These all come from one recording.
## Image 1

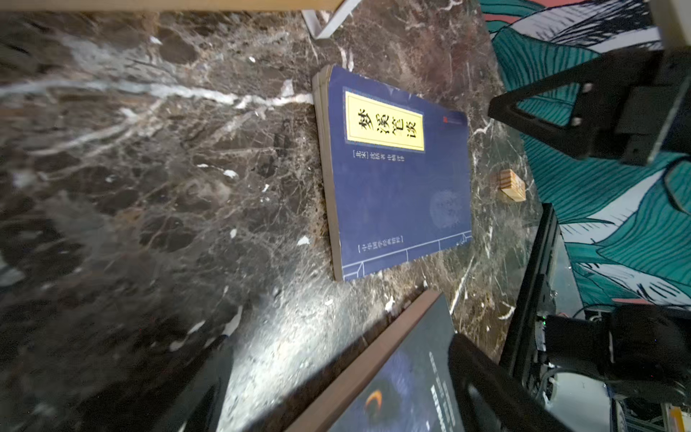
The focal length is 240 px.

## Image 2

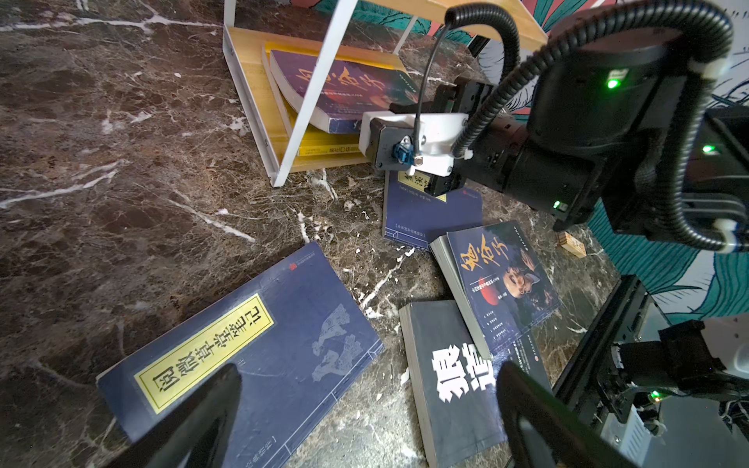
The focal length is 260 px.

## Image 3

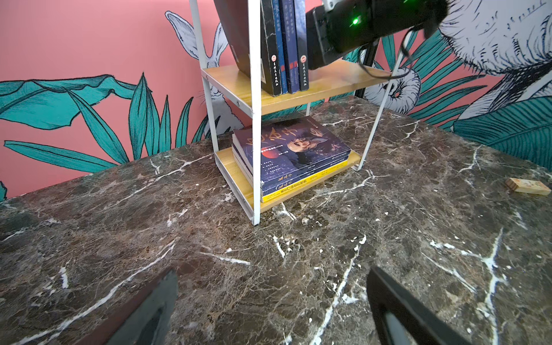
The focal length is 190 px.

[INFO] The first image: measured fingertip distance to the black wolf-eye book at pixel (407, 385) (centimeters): 11
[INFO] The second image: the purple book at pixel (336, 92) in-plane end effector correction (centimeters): left by 3, up by 8
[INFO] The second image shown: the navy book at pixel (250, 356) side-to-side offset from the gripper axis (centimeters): left by 9
